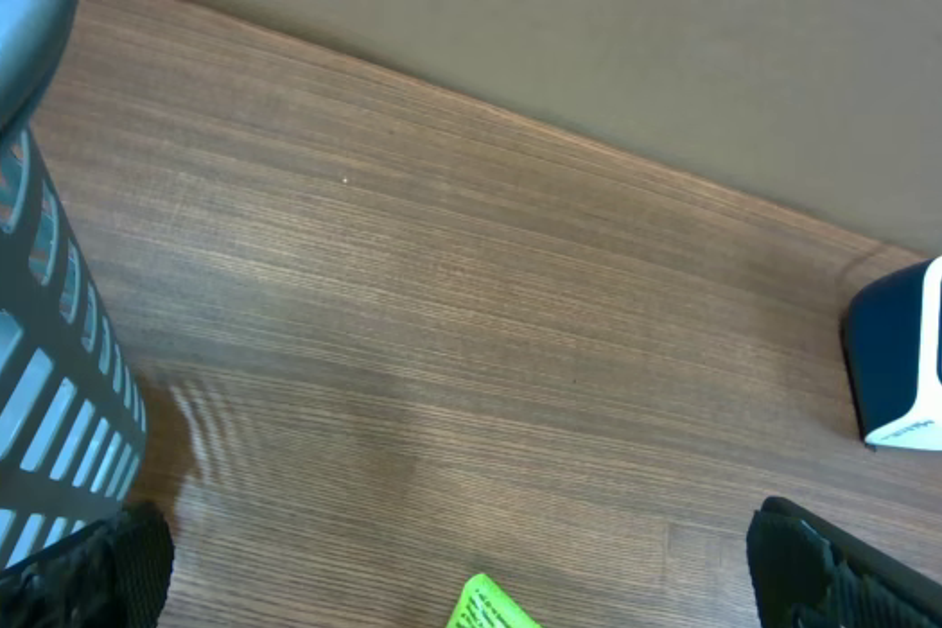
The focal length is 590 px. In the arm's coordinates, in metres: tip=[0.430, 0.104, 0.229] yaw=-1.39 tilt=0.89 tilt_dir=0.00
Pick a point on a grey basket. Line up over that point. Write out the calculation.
Grey basket: at (17, 411)
Spot straight below the gripper: (359, 564)
Gap right in the picture ≈ -0.103 m
Gap up in the picture ≈ 0.032 m
Picture right, in the arm's axes = (cos(yaw), sin(yaw)) = (cos(-1.39), sin(-1.39)) = (0.180, -0.984)
Picture up, in the arm's axes = (-sin(yaw), cos(yaw)) = (0.984, 0.180)
Move = gap right × picture right + gap up × picture up = -0.103 × (0.180, -0.984) + 0.032 × (0.984, 0.180) = (0.013, 0.107) m
Goal = tip + move = (0.430, 0.104) + (0.013, 0.107) = (0.443, 0.211) m
Distance to move = √(0.013² + 0.107²) = 0.108 m
Lined up before moving (within 0.02 m)? 0.108 ≥ 0.02, so no
